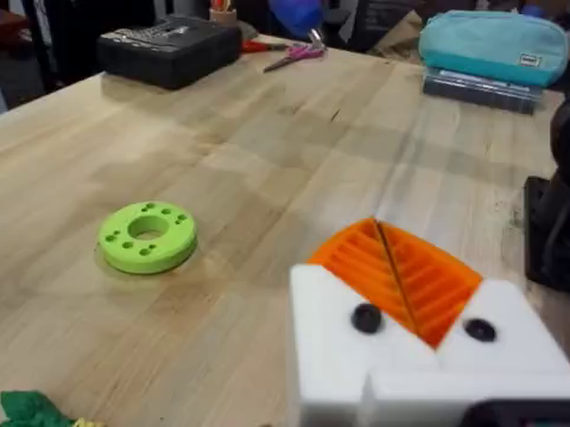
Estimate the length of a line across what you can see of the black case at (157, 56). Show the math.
Actual size: about 26.3 cm
Opposite edges: (105, 70), (240, 34)
Size in the image = sqrt((240 - 105)^2 + (70 - 34)^2) = 140 px
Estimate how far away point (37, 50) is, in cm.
250.2
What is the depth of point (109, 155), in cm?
54.7
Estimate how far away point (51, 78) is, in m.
2.611
